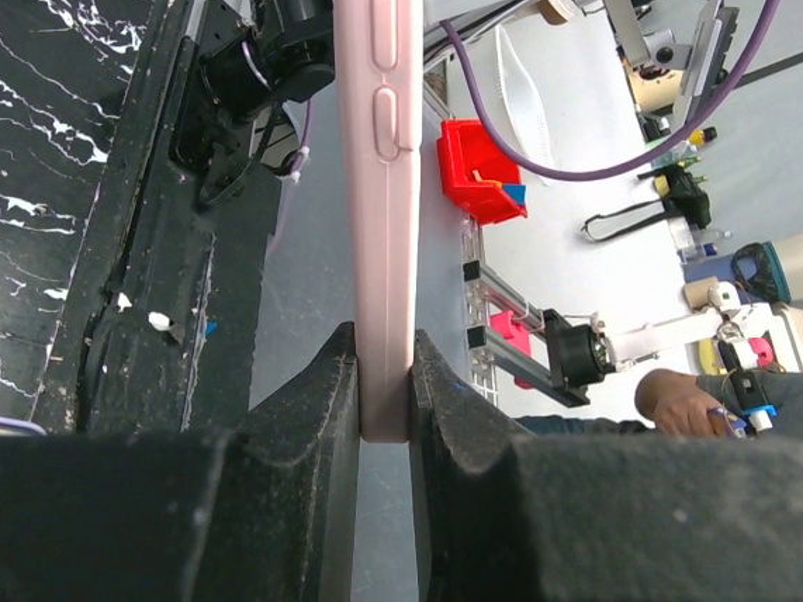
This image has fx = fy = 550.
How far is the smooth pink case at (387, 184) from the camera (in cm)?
9.4
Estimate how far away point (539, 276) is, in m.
2.42
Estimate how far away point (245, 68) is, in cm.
44.3
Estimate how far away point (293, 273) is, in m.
0.51
